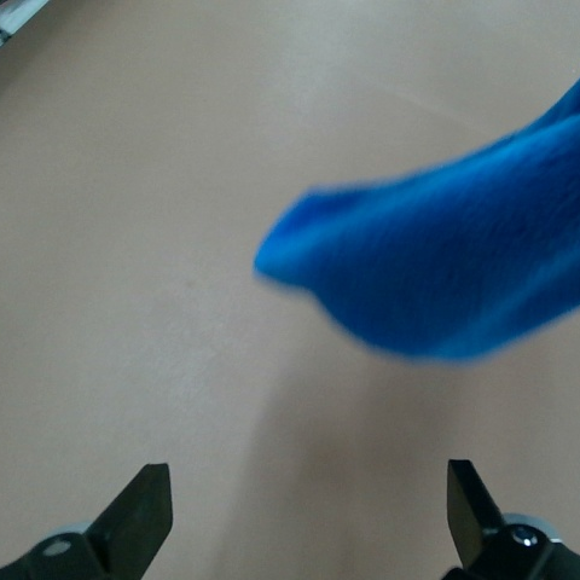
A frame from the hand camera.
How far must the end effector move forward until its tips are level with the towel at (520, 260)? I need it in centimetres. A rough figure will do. 3 centimetres
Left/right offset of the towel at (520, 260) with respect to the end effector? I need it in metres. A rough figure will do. 0.08 metres right
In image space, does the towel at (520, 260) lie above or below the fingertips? above
